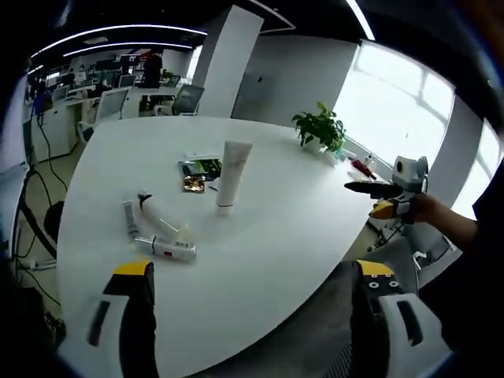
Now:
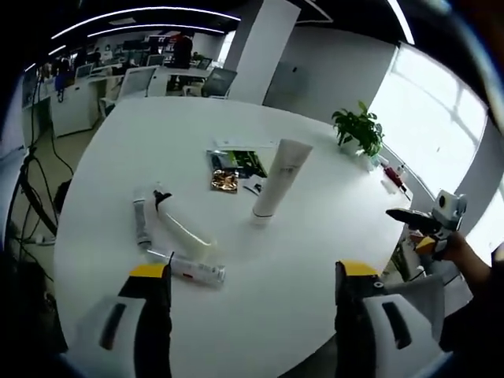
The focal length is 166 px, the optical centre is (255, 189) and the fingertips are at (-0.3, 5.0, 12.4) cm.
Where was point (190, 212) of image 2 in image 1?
[167, 209]
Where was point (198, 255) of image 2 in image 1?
[175, 237]
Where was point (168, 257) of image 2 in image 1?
[151, 242]
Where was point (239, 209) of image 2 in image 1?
[206, 204]
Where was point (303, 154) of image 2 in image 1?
[246, 150]
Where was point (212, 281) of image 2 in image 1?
[187, 258]
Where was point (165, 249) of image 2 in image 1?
[149, 235]
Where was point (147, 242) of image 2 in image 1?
[136, 231]
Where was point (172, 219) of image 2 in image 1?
[153, 214]
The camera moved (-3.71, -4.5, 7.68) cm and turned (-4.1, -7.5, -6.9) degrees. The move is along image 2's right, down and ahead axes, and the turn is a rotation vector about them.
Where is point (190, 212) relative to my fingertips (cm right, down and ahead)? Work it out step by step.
In image 1: (167, 209)
Lens distortion: noticeable, but triangulation still works here
With the camera's turn undone = (167, 209) rotated by (4.1, 7.5, 6.9) degrees = (192, 187)
Disparity in y = 187 - 212 = -25 px
Pixels from centre = 187 - 189 = -2 px
Depth = (focal length × move down - pixels from centre × move ahead) / disparity = (166 × (-4.5) - (-2) × 7.68) / (-25) = (-747 - (-15.36)) / (-25) = -731.64 / (-25) = 29.3 cm
Right of the camera ≈ -12.1 cm
Down from the camera ≈ 4.5 cm
Offset = (right, down, depth) - fingertips = (-12.1, 4.5, 29.3) - (-0.3, 5.0, 12.4) = (-11.8, -0.5, 16.9) cm
If I closed now, would that point be between the fingertips? no
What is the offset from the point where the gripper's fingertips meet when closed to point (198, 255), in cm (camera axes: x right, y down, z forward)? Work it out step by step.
In image 1: (175, 237)
Lens distortion: noticeable, but triangulation still works here
With the camera's turn undone = (175, 237) rotated by (4.1, 7.5, 6.9) degrees = (197, 214)
Disparity in y = 214 - 255 = -41 px
Pixels from centre = 214 - 189 = 25 px
Depth = (focal length × move down - pixels from centre × move ahead) / disparity = (166 × (-4.5) - 25 × 7.68) / (-41) = (-747 - 192) / (-41) = -939 / (-41) = 22.9 cm
Right of the camera ≈ -8.6 cm
Down from the camera ≈ 10.1 cm
Offset = (right, down, depth) - fingertips = (-8.6, 10.1, 22.9) - (-0.3, 5.0, 12.4) = (-8.3, 5.1, 10.5) cm
If I closed now, would that point be between the fingertips? no
